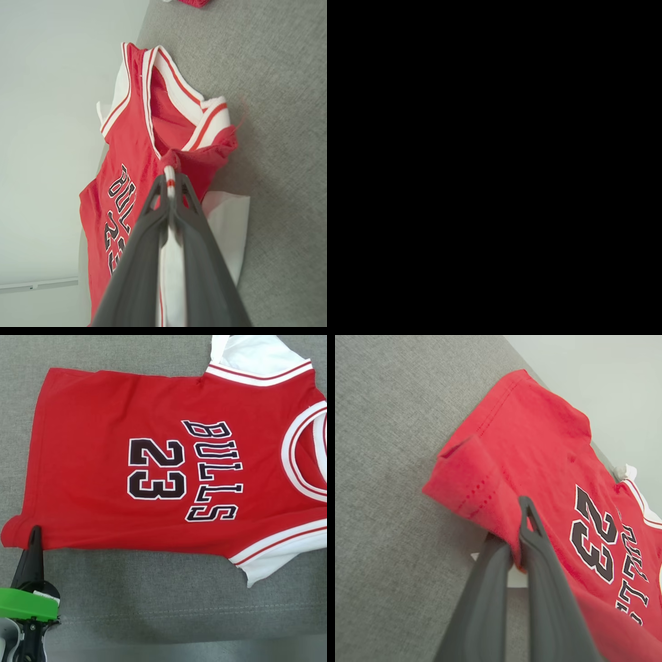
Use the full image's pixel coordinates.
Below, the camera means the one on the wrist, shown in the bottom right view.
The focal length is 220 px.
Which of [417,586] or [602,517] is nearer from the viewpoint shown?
[417,586]

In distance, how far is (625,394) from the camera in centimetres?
51.5

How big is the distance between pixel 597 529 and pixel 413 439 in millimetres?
203

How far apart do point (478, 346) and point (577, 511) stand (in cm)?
20.8

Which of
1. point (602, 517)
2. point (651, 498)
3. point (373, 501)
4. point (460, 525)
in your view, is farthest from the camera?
point (651, 498)

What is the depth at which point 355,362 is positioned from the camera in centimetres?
12.9

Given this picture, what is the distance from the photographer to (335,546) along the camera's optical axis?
0.324 feet

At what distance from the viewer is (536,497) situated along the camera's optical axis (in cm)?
19.3

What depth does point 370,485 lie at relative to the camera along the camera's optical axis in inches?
4.47

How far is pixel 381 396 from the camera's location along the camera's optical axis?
132 mm

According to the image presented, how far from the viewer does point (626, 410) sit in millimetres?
541

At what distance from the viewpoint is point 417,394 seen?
5.90 inches

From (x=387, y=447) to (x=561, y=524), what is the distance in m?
0.15

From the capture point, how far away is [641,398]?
20.12 inches

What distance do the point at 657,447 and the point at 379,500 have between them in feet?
2.34

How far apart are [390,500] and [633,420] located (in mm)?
635

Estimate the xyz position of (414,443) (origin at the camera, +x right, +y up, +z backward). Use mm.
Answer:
(-51, 33, -135)

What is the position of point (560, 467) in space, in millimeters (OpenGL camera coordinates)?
(68, 34, -238)

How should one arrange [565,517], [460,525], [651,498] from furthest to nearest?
[651,498]
[565,517]
[460,525]

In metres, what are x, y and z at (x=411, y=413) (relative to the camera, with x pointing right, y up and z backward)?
(-0.055, 0.055, -0.141)

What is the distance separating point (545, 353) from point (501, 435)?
422 mm

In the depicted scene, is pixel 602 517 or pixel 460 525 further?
pixel 602 517

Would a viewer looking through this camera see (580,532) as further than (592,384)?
No
